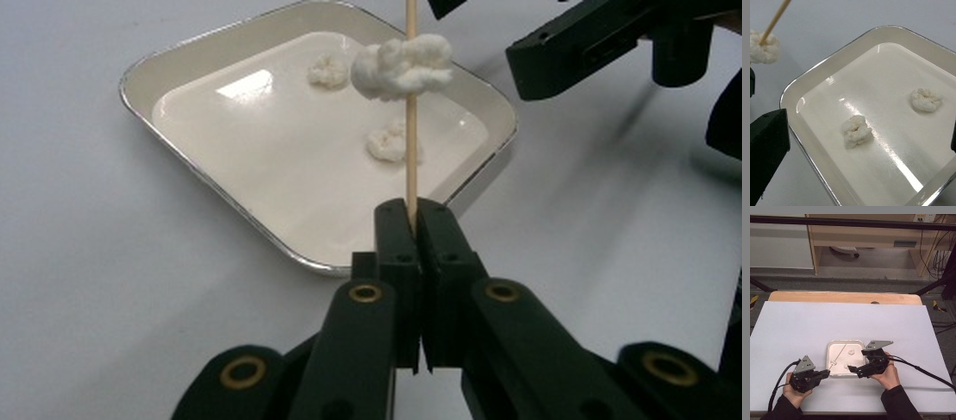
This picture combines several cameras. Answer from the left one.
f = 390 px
Judging by depth only, is the surface at <547, 124> nearer to the viewer than the surface at <345, 228>? Yes or no?
Answer: No.
In this picture, how far from the camera is the surface at <186, 241>? Use centimeters.
Answer: 14.5 centimeters.
What's the distance to the surface at <483, 40> from the camera position? Use centimeters.
Answer: 28.2 centimeters.
So how far away from us is the surface at <182, 381> in this picture? Use centimeters.
Answer: 11.7 centimeters.
Give the depth of the surface at <186, 361> relative to the camera. Use centimeters.
Answer: 12.0 centimeters.
